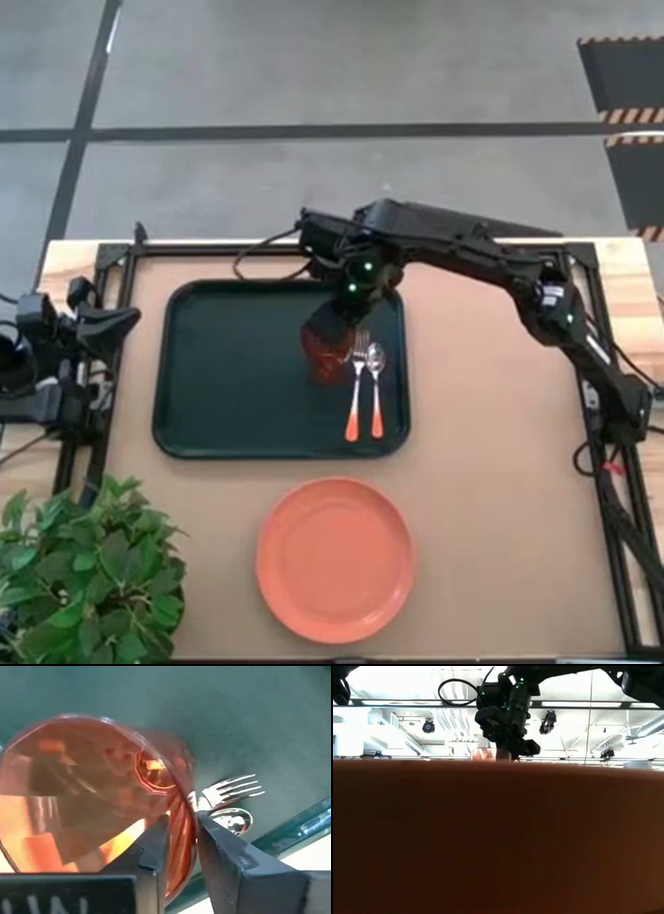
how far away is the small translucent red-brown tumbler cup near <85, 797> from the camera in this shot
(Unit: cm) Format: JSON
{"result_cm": 14.9}
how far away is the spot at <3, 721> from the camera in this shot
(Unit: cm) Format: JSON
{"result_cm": 28.0}
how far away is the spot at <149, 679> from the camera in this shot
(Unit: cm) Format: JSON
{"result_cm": 22.9}
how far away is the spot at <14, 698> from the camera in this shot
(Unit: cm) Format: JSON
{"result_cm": 26.9}
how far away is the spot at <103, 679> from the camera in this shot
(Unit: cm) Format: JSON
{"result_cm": 24.0}
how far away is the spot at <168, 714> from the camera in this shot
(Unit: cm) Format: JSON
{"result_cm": 23.2}
